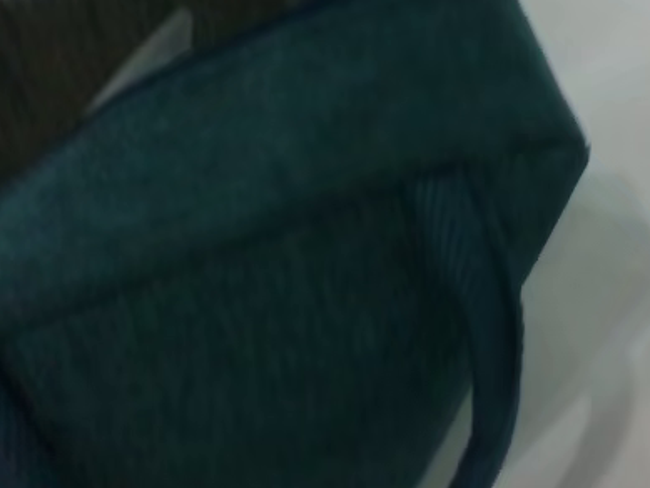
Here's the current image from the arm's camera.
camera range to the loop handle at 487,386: 8.9 in
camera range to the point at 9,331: 8.4 in
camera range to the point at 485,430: 9.1 in
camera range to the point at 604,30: 17.4 in
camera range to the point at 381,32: 8.6 in
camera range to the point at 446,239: 8.6 in
